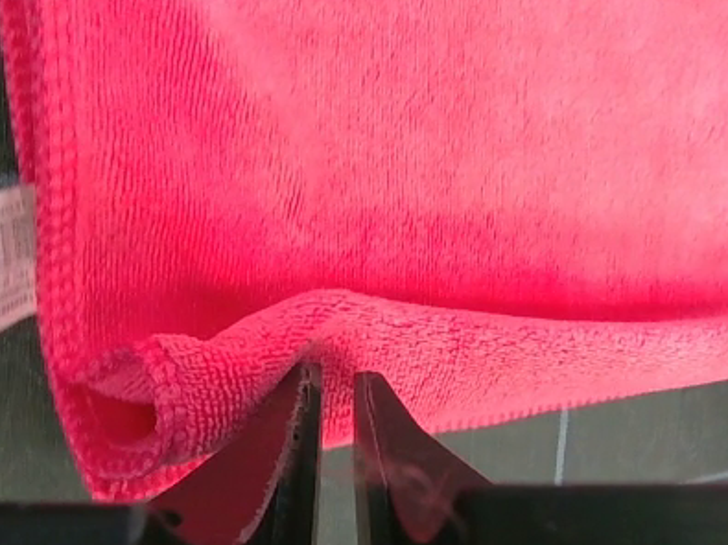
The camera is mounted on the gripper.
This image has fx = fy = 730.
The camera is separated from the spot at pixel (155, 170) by 138 mm.
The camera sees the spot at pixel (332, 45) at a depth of 156 mm.
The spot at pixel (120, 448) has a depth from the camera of 133 mm.
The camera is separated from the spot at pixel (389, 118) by 167 mm.
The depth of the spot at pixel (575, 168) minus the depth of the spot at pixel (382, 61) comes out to 32 mm.
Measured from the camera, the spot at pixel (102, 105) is 128 mm away.
